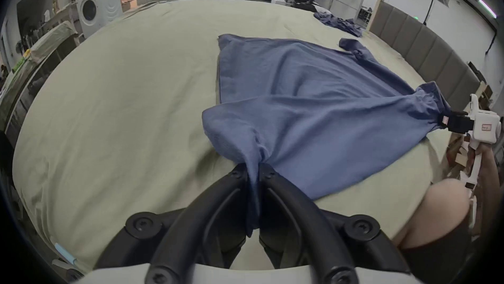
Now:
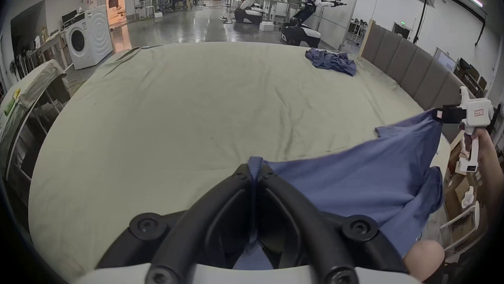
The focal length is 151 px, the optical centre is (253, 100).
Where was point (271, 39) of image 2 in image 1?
hidden
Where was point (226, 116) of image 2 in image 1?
[240, 32]
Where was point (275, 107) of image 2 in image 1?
[285, 34]
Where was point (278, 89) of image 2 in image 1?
[287, 26]
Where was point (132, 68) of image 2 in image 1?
[152, 12]
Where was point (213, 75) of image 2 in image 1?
[229, 14]
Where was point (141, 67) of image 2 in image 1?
[160, 11]
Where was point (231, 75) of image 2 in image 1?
[245, 15]
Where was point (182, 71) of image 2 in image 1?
[200, 11]
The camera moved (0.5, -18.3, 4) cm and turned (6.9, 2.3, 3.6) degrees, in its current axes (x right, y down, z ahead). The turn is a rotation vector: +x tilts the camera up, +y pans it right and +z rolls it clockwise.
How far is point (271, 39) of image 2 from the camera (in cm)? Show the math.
In image 1: hidden, so can't triangulate
Depth ≈ 272.3 cm
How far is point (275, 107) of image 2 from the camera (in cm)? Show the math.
In image 1: (285, 34)
Lens distortion: too large to triangulate
Depth ≈ 43.6 cm
